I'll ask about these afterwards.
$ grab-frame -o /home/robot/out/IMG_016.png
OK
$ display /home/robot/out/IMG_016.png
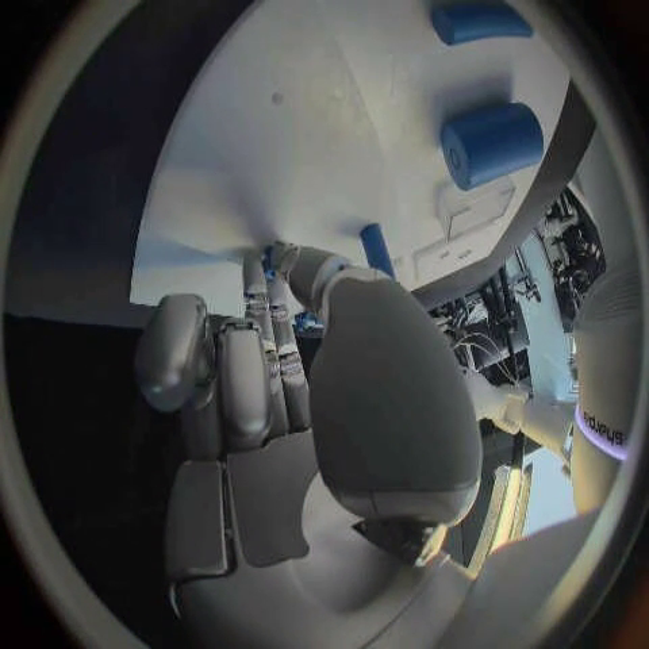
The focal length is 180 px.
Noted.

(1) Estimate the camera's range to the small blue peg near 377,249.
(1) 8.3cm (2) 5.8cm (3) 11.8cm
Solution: (3)
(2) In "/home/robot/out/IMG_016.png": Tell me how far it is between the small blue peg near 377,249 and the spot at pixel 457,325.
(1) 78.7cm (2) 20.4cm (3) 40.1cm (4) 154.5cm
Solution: (4)
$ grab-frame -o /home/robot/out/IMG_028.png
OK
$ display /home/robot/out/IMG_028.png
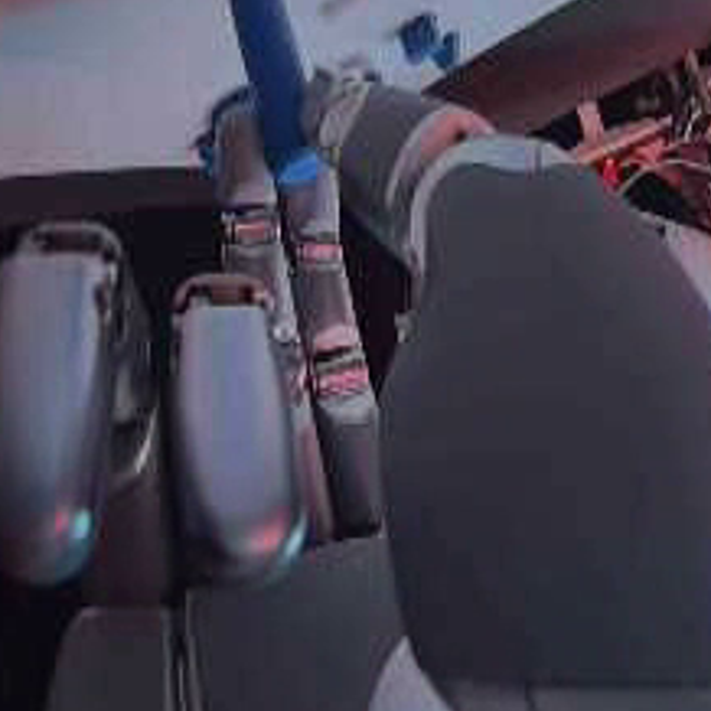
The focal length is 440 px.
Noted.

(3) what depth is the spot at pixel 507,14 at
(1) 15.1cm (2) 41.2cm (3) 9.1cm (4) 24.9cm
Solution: (4)
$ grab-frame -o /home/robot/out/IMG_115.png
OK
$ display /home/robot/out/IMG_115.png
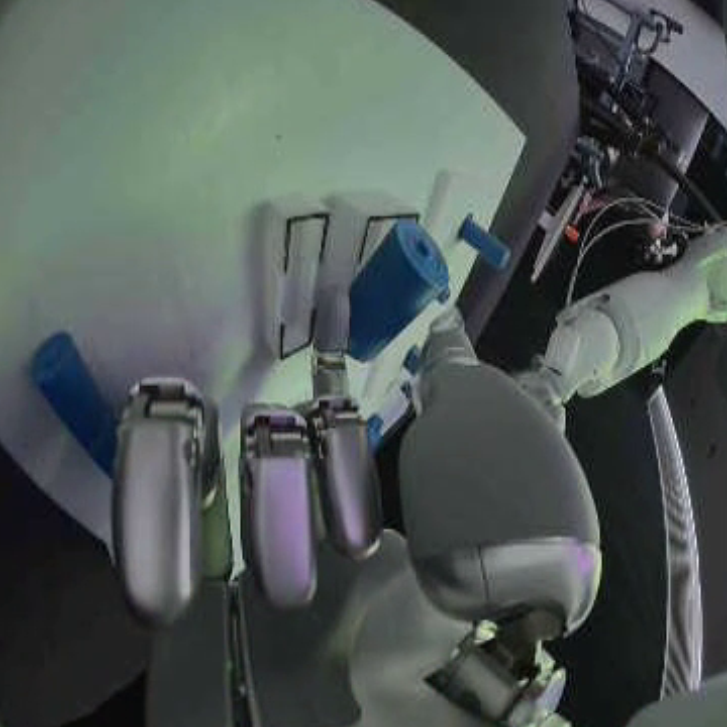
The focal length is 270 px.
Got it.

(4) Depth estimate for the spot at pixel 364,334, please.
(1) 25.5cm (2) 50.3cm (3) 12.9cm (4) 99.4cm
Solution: (3)
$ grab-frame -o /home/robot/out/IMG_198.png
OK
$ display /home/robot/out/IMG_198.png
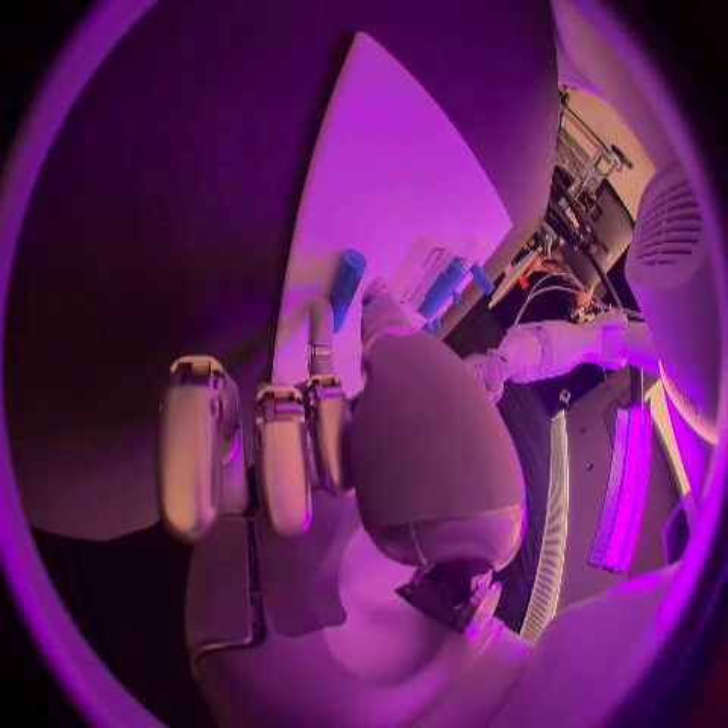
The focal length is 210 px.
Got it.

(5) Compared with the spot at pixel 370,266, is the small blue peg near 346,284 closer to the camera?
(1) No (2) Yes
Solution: (2)
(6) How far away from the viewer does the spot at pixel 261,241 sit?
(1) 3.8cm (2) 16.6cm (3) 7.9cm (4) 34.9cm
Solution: (3)
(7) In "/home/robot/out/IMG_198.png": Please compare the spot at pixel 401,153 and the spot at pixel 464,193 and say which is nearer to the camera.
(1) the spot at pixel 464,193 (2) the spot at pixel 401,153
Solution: (2)
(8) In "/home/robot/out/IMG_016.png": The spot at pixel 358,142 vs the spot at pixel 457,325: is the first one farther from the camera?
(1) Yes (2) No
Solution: (2)
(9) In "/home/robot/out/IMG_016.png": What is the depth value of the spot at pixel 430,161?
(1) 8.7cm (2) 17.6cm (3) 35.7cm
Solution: (1)
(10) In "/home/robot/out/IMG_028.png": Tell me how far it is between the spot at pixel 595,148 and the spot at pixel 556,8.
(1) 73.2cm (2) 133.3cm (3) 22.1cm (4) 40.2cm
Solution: (2)
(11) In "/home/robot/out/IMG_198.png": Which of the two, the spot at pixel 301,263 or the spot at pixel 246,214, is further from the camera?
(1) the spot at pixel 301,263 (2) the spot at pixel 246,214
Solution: (1)
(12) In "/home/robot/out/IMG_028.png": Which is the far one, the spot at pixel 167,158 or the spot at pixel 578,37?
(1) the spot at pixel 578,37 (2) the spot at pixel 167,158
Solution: (1)
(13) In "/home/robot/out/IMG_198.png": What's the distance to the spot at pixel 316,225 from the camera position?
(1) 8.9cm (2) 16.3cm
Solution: (1)
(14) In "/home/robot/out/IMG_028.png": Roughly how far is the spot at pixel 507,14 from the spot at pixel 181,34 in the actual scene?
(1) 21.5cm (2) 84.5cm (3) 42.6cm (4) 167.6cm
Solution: (1)
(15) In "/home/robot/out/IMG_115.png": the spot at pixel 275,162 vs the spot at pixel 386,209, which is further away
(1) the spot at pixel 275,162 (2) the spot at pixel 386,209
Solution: (2)
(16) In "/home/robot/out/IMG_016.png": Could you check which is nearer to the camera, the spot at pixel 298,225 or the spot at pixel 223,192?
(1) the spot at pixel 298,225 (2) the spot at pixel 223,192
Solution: (2)
